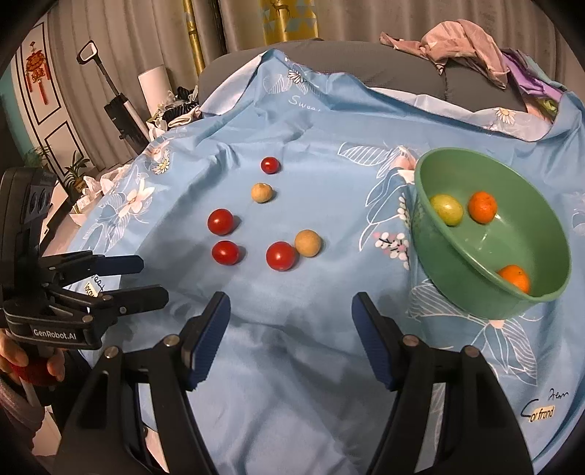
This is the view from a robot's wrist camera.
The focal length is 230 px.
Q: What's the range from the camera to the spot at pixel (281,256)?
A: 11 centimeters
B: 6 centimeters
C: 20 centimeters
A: C
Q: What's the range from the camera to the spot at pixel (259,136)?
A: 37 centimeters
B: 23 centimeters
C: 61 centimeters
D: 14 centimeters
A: A
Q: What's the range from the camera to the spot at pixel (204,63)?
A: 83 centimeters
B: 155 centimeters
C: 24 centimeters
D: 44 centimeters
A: A
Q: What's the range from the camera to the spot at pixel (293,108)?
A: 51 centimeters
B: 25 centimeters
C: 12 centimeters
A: A
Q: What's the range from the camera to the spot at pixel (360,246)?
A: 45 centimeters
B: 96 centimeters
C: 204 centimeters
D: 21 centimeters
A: D
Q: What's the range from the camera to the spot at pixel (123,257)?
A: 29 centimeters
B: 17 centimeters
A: B
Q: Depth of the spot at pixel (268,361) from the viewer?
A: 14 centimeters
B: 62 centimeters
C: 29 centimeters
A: A
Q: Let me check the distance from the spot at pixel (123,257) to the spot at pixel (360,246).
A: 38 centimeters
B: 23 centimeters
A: B
